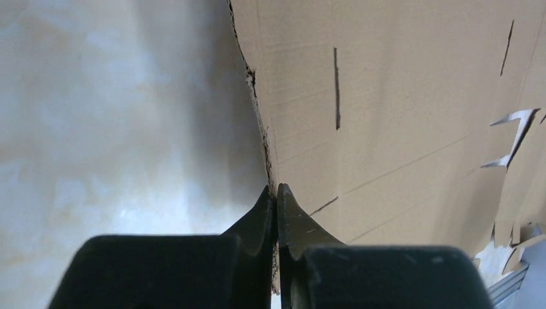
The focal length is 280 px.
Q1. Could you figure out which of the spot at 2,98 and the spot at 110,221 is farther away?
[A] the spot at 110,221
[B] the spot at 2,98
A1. [A]

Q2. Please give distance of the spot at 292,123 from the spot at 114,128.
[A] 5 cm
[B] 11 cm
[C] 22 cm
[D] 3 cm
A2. [B]

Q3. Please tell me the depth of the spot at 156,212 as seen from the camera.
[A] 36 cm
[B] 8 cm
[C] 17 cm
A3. [C]

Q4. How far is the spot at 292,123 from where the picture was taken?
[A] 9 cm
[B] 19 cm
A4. [B]

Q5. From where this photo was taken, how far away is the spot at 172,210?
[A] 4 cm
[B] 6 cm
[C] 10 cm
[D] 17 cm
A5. [D]

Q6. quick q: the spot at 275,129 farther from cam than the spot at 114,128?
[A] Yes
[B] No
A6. [A]

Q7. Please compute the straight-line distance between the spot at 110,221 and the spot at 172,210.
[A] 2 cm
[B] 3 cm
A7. [B]

